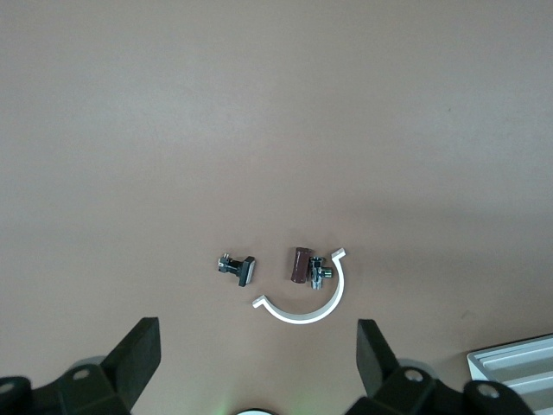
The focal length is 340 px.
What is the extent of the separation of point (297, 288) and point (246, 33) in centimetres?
46.5

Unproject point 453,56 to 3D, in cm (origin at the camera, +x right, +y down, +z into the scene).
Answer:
(29.4, -26.1, 56.2)

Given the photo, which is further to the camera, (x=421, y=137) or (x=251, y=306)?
(x=251, y=306)

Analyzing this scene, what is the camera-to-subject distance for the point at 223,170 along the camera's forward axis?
0.61 metres

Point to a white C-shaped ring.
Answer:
[301, 319]

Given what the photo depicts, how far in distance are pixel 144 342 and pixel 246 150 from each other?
495 millimetres

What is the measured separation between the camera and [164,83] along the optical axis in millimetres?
585

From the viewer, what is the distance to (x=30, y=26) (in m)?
0.58

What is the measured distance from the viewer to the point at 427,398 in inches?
3.75

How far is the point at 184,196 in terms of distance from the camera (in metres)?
0.62

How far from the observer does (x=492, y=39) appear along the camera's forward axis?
1.821 ft

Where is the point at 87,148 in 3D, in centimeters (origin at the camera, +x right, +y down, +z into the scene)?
(-35.1, -11.5, 60.9)

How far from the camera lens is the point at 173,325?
664 mm

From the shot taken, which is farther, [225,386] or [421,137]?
[225,386]

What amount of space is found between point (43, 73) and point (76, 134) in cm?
11.6

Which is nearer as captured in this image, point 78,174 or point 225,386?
point 78,174

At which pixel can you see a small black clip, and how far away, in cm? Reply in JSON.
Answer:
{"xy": [238, 268], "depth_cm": 62.0}

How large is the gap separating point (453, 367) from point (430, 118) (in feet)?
1.59

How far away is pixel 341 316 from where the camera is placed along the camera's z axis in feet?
2.12
